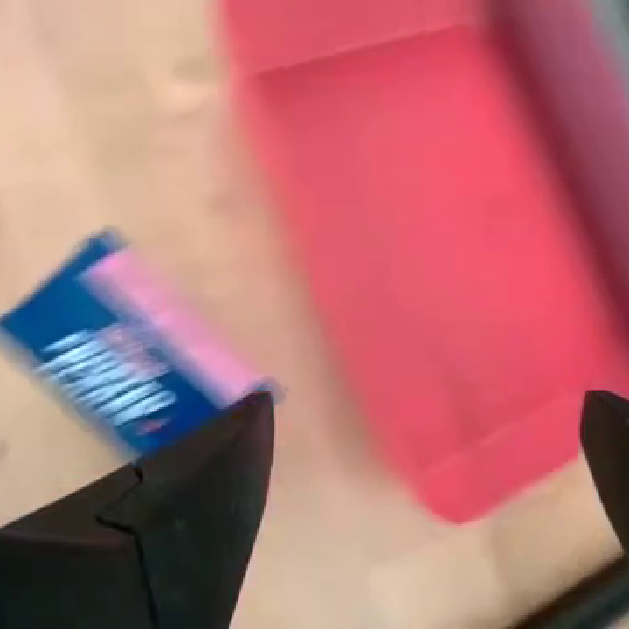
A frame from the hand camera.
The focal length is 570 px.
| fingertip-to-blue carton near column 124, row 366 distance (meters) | 0.191 |
